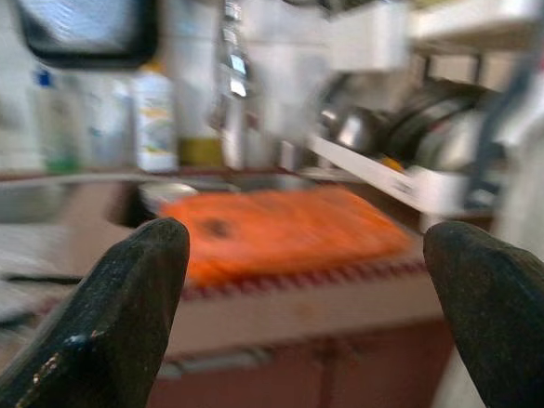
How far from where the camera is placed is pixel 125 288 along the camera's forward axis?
0.213 ft

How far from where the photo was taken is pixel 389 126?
2.207ft

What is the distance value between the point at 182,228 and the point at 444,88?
0.65 m

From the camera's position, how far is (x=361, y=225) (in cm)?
42.3

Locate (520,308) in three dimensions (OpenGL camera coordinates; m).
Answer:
(0.044, -0.018, -0.065)

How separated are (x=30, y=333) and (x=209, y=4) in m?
0.69

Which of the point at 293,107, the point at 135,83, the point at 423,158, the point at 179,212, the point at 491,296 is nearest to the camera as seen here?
the point at 491,296

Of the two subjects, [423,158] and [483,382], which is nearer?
[483,382]

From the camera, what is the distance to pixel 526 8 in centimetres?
39.7

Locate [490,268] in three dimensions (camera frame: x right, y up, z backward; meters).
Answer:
(0.043, -0.013, -0.073)

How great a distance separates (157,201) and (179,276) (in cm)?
58.9

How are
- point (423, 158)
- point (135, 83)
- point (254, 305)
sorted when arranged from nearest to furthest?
point (254, 305)
point (423, 158)
point (135, 83)

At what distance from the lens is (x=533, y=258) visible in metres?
0.07

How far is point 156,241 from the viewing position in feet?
0.27

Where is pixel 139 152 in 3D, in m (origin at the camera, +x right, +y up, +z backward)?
(-0.274, 0.105, -0.759)

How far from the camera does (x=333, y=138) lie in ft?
2.40

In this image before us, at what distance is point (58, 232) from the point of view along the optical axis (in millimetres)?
431

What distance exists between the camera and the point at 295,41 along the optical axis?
805 mm

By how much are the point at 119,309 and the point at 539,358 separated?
7.0cm

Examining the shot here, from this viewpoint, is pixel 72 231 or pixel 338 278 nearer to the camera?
pixel 338 278

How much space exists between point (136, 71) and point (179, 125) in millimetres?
140

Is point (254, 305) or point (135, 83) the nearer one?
point (254, 305)

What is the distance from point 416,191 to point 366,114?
11.46 inches
